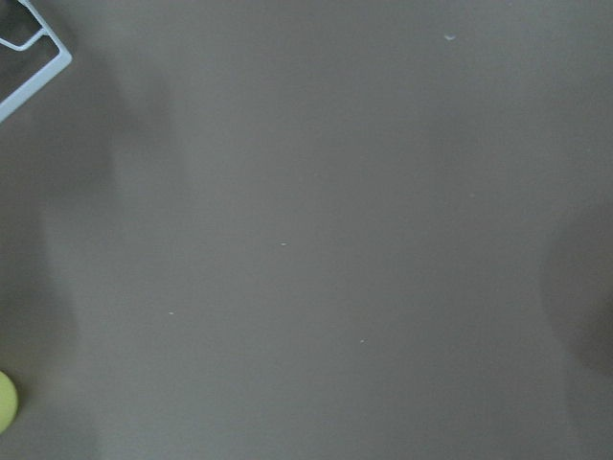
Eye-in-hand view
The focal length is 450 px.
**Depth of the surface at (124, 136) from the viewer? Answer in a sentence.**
The range from the camera to the surface at (124, 136) is 34.9 centimeters.

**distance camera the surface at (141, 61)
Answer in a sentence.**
In camera coordinates, the surface at (141, 61) has a depth of 35.0 centimeters.

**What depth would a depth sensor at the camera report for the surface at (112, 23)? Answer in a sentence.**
From where the picture was taken, the surface at (112, 23) is about 35.3 centimeters away.

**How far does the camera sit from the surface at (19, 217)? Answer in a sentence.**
The depth of the surface at (19, 217) is 35.1 centimeters.

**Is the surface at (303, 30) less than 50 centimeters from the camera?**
yes

